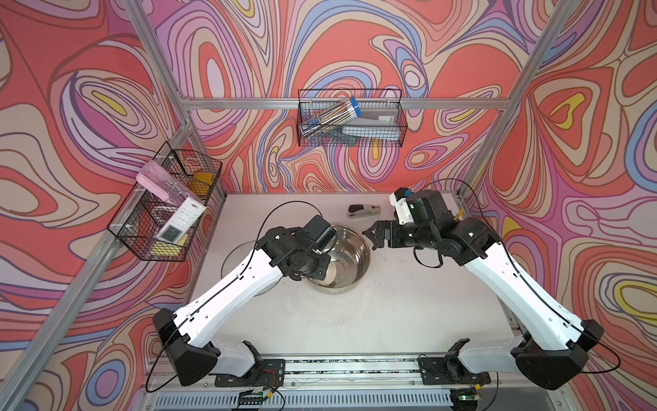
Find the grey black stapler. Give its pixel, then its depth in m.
(354, 211), 1.103 m
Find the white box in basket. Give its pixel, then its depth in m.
(378, 123), 0.900 m
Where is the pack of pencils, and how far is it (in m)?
(349, 110), 0.791 m
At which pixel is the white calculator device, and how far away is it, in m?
(174, 229), 0.704 m
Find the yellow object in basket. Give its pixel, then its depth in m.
(200, 183), 0.790 m
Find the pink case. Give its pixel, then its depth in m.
(170, 187), 0.734 m
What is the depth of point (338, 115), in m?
0.798
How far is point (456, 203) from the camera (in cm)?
121.7
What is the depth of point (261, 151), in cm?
108.5
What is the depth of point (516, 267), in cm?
43.1
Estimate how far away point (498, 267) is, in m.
0.430
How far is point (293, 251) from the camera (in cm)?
45.8
